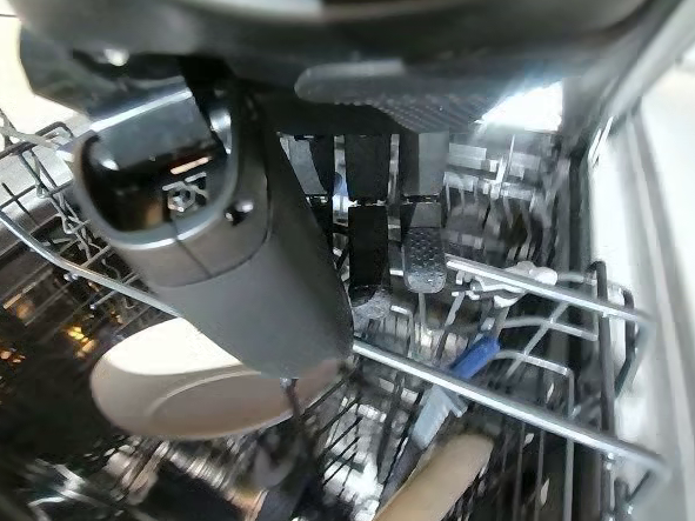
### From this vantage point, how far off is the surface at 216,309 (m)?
0.07 metres

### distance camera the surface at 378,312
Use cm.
14 centimetres

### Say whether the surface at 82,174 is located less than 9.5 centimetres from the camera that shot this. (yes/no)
Yes

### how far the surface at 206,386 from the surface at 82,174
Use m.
0.27 metres

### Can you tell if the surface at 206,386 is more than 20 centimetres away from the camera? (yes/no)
Yes

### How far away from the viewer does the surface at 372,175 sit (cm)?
13 centimetres

